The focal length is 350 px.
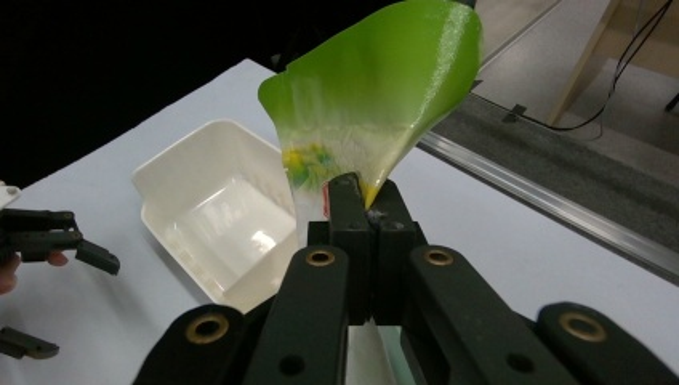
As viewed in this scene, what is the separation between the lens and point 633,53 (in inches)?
43.06

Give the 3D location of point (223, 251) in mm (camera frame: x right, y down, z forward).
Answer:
(-133, 68, 402)

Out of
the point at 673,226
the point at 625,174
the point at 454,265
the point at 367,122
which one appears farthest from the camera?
the point at 625,174

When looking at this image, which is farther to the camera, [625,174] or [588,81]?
[588,81]

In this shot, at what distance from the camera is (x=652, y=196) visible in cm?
115.6

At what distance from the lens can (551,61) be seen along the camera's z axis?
1680 mm

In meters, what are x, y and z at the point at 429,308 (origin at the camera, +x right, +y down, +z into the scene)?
(0.017, 0.021, 0.064)

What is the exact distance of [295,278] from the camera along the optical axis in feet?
0.217

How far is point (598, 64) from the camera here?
4.585ft

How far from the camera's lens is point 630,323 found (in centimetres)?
31.4

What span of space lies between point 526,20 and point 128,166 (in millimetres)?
2170

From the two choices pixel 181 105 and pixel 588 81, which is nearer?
pixel 181 105

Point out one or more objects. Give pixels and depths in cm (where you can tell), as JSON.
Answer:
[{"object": "tub", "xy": [216, 217], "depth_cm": 43.2}, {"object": "green pouch", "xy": [377, 89]}]

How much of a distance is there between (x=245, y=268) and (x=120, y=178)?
0.814 feet

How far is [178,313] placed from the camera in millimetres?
360

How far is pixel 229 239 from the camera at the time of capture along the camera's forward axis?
1.350ft

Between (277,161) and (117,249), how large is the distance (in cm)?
22.3

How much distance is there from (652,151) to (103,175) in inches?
66.37
